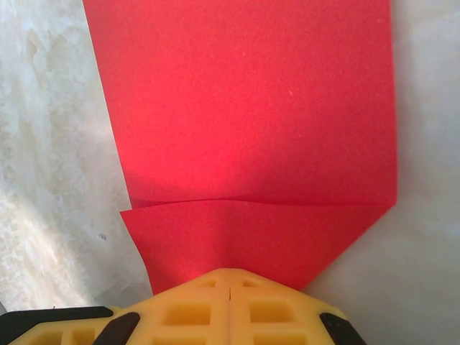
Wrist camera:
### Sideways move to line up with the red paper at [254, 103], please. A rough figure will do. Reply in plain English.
Roughly 6 millimetres to the right.

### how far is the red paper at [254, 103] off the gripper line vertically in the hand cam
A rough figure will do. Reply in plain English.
Just 56 millimetres up.

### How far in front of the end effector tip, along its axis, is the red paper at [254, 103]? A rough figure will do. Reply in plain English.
About 10 millimetres along the axis.

